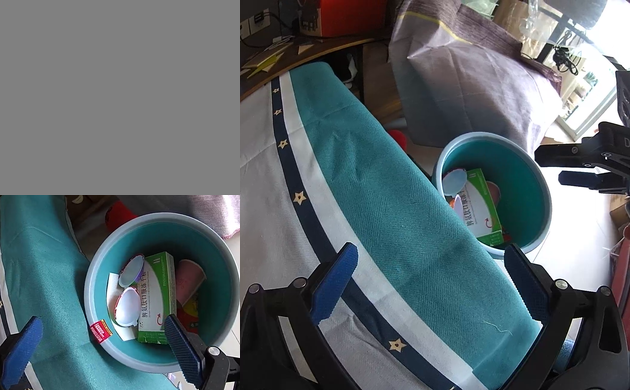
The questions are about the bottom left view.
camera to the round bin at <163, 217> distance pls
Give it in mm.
About 224 mm.
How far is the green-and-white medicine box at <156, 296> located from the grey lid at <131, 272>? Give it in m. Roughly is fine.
approx 0.06 m
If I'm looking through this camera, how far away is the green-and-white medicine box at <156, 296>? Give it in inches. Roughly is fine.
That's 11 in.
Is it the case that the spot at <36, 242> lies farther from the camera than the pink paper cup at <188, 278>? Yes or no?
no
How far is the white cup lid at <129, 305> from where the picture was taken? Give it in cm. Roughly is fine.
The depth is 30 cm.
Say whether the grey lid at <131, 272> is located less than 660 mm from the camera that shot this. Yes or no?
yes
